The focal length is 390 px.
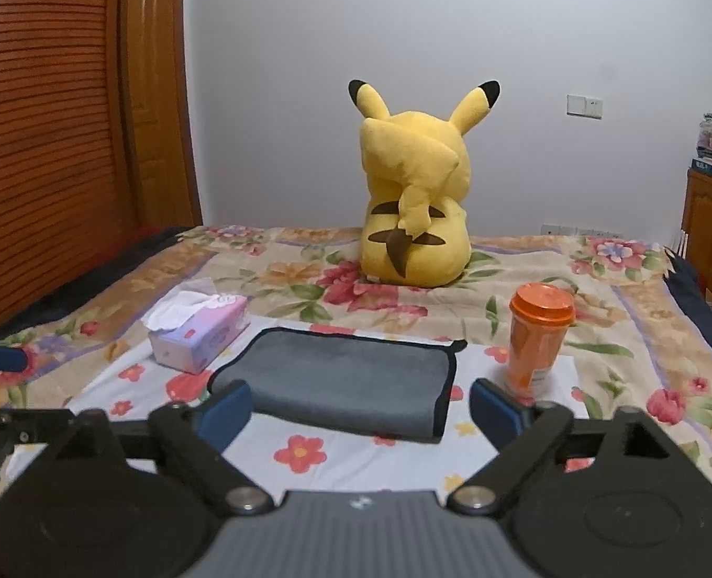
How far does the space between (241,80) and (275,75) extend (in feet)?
0.637

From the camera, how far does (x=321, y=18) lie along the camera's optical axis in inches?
57.46

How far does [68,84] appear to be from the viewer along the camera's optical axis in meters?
0.661

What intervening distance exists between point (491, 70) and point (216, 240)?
1.297 metres

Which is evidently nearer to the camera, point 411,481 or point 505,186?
point 411,481

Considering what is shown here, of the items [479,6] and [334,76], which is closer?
[479,6]

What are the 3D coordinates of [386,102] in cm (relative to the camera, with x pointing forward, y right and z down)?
(157.3, 13.0, -82.7)

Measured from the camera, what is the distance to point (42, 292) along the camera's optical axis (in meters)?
0.694

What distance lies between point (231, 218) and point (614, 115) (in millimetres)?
1992

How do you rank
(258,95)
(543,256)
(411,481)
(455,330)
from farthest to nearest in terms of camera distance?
(258,95)
(543,256)
(455,330)
(411,481)

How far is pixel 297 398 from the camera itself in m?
0.442

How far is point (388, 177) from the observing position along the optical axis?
2.377 ft

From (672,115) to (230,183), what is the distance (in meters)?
2.248

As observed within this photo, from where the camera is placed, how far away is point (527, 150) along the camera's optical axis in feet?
4.907

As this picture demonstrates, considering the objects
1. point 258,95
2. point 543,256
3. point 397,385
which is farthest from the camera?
point 258,95

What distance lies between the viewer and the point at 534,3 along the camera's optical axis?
1.191m

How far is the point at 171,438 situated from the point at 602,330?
708 millimetres

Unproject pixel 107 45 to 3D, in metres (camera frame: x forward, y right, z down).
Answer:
(0.733, -0.679, -0.664)

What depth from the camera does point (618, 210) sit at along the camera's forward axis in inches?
57.63

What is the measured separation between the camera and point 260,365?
0.517m

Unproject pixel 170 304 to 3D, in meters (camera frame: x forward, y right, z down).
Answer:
(0.558, -0.290, 0.023)

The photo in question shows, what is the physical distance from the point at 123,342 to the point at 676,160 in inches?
83.48

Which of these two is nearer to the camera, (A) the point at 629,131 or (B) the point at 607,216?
(A) the point at 629,131
